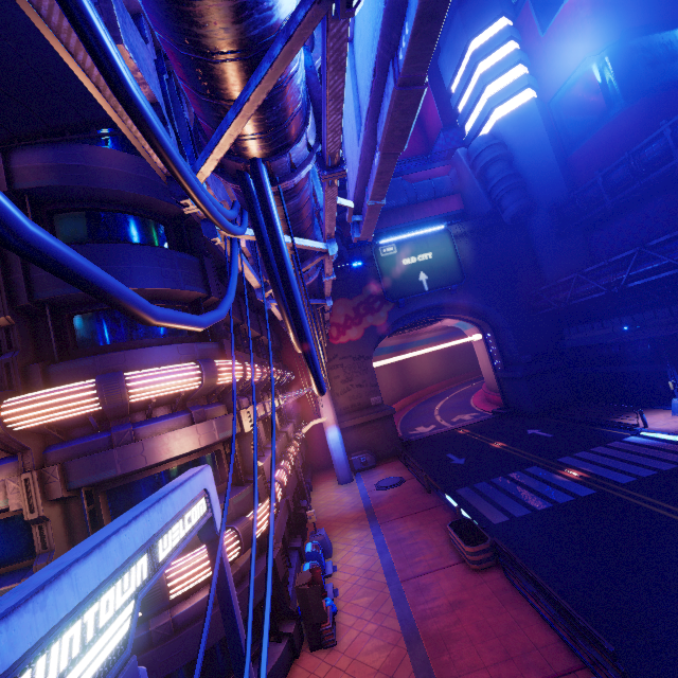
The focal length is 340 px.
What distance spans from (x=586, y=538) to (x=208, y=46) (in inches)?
675

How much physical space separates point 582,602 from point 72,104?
18.8 metres

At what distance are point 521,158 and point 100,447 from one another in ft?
125

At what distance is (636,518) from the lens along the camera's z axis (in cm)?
1285

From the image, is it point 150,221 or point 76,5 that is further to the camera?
point 150,221

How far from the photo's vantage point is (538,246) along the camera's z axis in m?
31.4

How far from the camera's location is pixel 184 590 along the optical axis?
8.07m

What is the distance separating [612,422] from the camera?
23016mm

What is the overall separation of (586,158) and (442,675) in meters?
35.3

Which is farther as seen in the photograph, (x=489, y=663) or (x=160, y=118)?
(x=489, y=663)

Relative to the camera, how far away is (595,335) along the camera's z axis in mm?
26578

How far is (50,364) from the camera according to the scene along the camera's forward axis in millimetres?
8352

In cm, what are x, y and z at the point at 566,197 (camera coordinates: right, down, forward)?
(2003, -1246, 2988)

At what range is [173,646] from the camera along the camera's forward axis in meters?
8.02

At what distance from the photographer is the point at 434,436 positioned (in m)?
32.5

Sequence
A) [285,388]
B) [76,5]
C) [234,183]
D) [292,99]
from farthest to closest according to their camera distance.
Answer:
[285,388]
[234,183]
[292,99]
[76,5]

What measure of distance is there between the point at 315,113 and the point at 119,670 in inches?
233

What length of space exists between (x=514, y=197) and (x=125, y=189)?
29150 millimetres

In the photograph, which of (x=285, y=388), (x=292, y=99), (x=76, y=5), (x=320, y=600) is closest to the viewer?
(x=76, y=5)

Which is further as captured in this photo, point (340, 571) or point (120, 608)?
point (340, 571)

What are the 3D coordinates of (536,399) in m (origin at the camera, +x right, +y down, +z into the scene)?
(17.59, 5.42, 30.19)

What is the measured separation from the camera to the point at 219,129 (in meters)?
3.33

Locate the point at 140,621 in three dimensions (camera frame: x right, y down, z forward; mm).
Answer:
(-4774, 6786, 8148)
